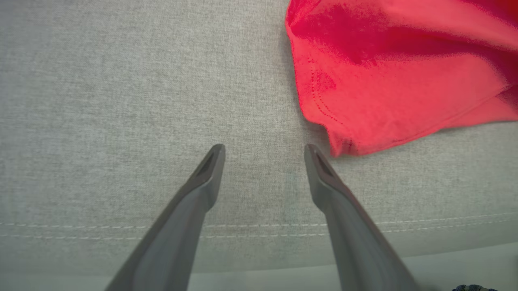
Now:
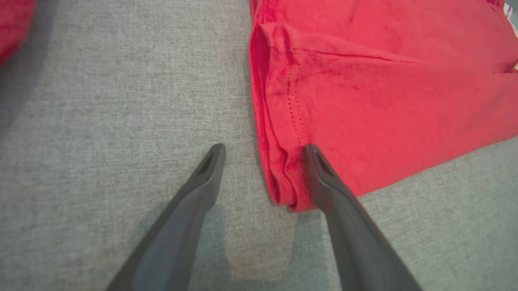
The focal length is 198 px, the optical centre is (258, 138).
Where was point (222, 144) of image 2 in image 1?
moved
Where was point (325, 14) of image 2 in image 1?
out of view
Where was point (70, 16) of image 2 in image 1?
out of view
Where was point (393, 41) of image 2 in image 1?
out of view
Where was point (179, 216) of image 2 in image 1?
on the gripper
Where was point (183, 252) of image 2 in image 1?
on the gripper
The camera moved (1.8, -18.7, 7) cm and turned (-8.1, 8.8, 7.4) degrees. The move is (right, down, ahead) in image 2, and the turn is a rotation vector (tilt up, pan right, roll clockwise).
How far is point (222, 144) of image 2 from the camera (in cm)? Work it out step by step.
Match in image 1: it moved, so can't triangulate
Estimated depth ≈ 9.0 cm
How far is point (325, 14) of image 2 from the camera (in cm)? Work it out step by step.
Match in image 1: out of view, so can't triangulate
Estimated depth ≈ 13.1 cm
